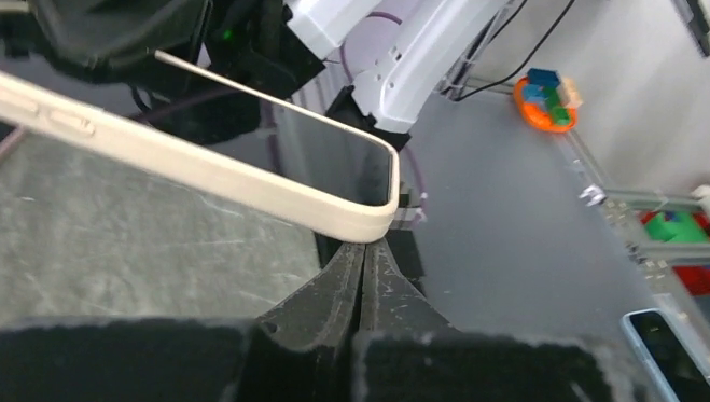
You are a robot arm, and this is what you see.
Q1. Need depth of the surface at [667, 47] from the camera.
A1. 118.2 cm.

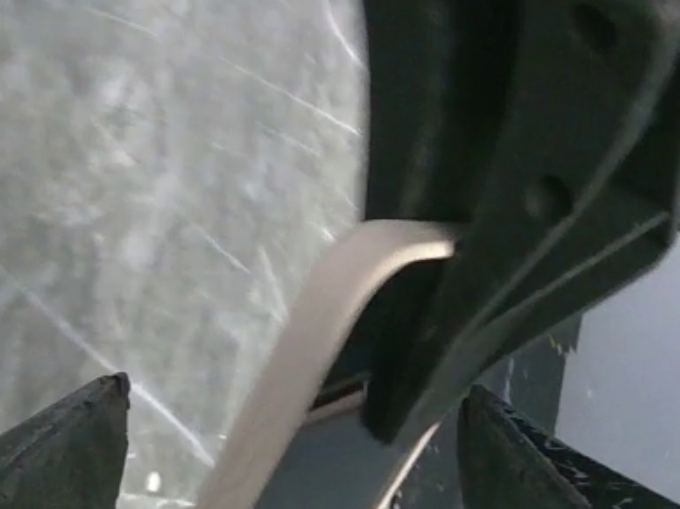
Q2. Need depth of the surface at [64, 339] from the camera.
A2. 30.3 cm.

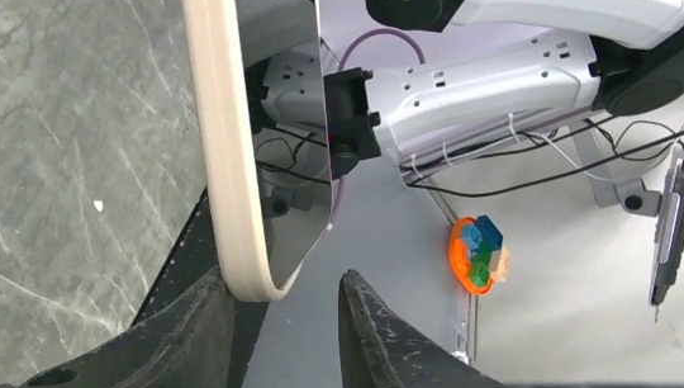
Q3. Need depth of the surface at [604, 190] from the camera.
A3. 83.4 cm.

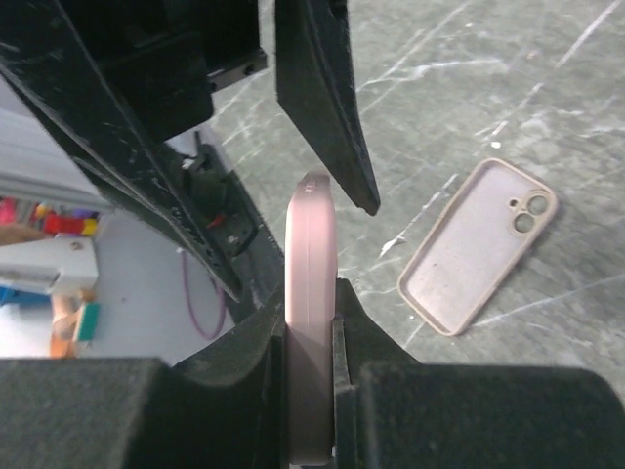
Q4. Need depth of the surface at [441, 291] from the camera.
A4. 37.8 cm.

